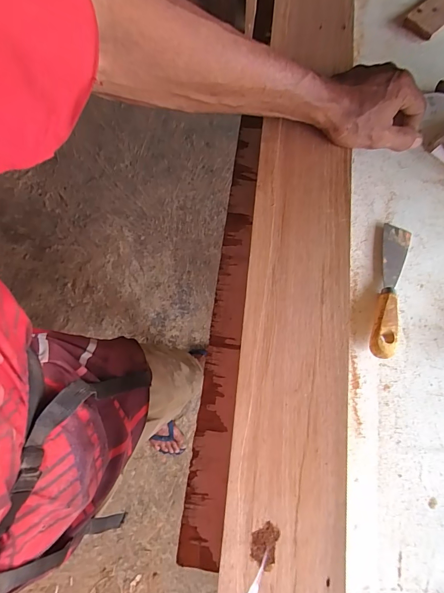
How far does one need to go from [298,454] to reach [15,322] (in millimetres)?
284

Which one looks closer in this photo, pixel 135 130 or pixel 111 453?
pixel 111 453

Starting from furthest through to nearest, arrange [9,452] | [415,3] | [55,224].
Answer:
[55,224]
[415,3]
[9,452]

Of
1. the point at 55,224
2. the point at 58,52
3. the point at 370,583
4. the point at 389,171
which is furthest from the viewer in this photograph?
the point at 55,224

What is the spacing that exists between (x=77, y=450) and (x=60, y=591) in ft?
3.583

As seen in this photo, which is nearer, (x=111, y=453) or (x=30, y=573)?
(x=30, y=573)

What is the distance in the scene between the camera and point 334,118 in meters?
0.375

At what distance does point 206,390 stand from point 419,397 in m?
0.231

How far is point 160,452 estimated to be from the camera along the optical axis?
3.818 ft

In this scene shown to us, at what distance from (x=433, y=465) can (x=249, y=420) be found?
20.4 centimetres

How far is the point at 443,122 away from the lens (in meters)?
0.483

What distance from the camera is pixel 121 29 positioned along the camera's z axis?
0.827ft

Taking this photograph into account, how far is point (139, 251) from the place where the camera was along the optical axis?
1397mm

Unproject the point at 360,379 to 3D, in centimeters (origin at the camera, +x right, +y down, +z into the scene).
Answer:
(15.3, 9.2, 37.8)

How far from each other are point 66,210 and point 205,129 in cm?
69.0

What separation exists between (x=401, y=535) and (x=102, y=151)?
5.536 ft

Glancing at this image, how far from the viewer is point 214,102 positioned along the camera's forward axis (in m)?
0.336

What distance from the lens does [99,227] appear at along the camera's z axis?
143.6 centimetres

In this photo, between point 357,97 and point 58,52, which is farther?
point 357,97

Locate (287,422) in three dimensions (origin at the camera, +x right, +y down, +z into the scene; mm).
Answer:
(60, 117, 313)

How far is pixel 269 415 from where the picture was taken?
1.039ft

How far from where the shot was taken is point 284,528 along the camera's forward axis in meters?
0.288

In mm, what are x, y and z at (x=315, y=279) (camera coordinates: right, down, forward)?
(97, -17, 356)
